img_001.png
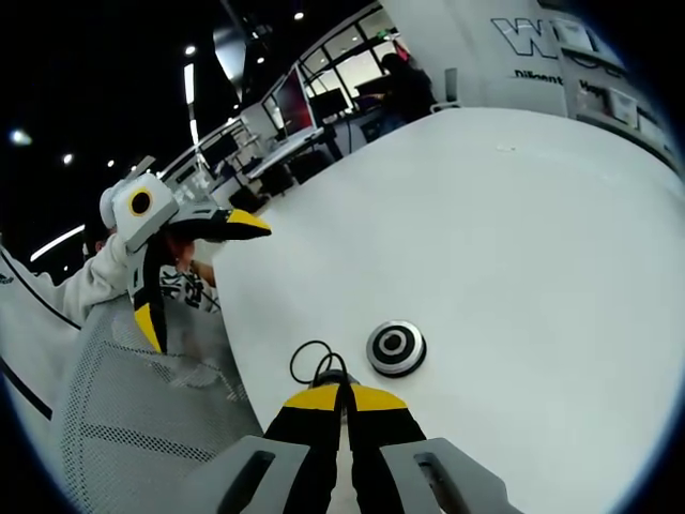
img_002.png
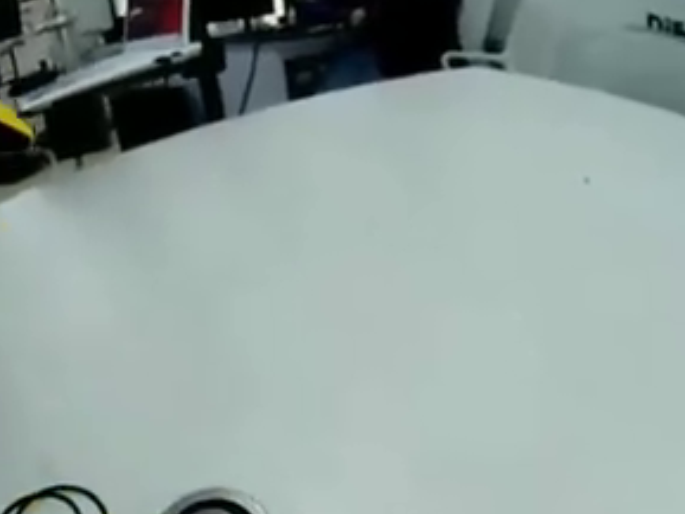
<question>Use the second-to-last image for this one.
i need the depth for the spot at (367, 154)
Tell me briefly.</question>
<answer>It's 0.581 metres away.</answer>
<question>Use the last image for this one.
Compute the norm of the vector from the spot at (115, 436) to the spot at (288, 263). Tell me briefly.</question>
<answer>Close to 0.162 metres.</answer>
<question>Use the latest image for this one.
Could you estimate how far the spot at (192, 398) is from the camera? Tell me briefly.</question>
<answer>Close to 0.220 metres.</answer>
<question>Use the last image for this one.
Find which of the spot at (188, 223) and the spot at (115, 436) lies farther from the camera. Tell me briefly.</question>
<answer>The spot at (188, 223) is further.</answer>
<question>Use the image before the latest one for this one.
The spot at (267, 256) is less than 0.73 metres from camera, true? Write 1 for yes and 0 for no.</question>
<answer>1</answer>
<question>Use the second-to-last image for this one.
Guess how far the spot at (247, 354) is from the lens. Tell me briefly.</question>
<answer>Maybe 0.228 metres.</answer>
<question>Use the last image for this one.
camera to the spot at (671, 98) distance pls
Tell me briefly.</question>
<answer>It's about 1.534 metres away.</answer>
